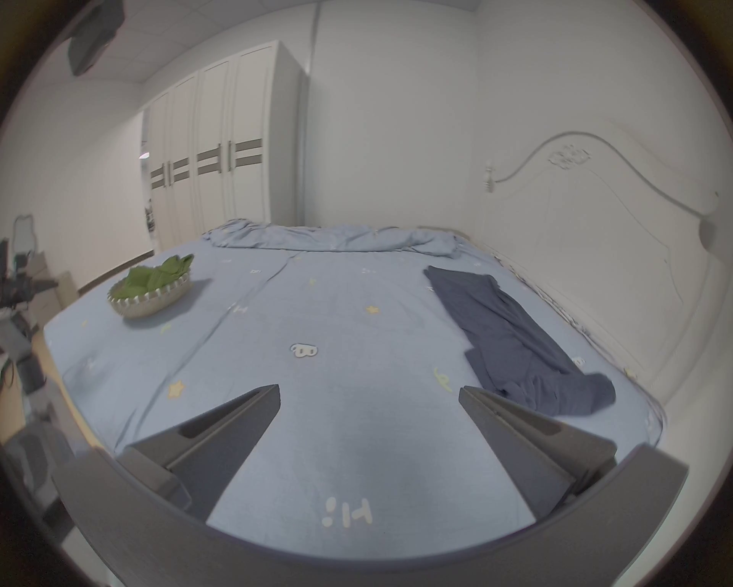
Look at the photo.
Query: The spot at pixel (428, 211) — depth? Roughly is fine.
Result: Maybe 173 cm.
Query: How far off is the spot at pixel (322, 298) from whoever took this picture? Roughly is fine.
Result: That's 50 cm.
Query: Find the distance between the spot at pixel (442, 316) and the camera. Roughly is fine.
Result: Depth: 46 cm.
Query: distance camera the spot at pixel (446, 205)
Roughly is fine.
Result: 169 cm.
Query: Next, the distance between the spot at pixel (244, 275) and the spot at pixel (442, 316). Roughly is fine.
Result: I'd say 62 cm.
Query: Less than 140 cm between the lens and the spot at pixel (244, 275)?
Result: yes
